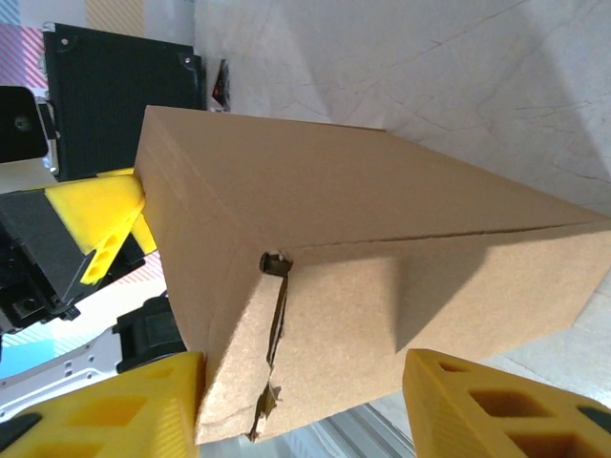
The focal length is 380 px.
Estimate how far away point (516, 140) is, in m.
0.177
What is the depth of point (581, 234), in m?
0.122
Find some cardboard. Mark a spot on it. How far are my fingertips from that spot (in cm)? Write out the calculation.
Where the fingertips would meet: pixel (307, 371), depth ≈ 9.3 cm
Cardboard: pixel (326, 250), depth ≈ 7.6 cm
Forward = object depth - fingertip depth = 7.6 - 9.3 = -1.7 cm
Right of the fingertips ≈ 0.4 cm
Down from the fingertips ≈ -3.1 cm
Straight-line distance = √(forward² + right² + down²) = √((-1.7)² + 0.4² + (-3.1)²) = 3.6 cm
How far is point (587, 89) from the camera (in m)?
0.151
